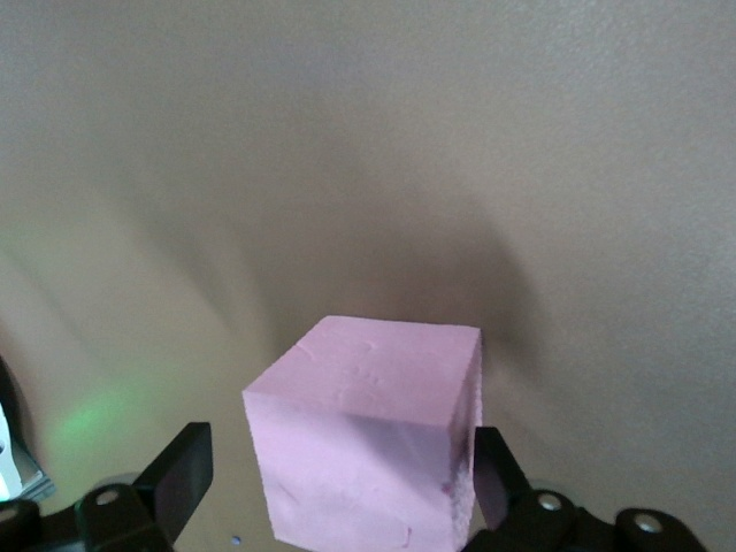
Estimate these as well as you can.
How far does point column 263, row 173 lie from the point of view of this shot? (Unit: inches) roughly 6.8 in
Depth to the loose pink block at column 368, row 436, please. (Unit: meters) roughly 0.119 m
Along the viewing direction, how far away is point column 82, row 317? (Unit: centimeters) roughly 24.2 cm
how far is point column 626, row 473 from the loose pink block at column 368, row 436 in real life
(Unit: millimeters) roughly 103 mm
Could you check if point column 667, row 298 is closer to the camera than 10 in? yes
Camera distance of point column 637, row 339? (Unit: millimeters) roughly 142 mm
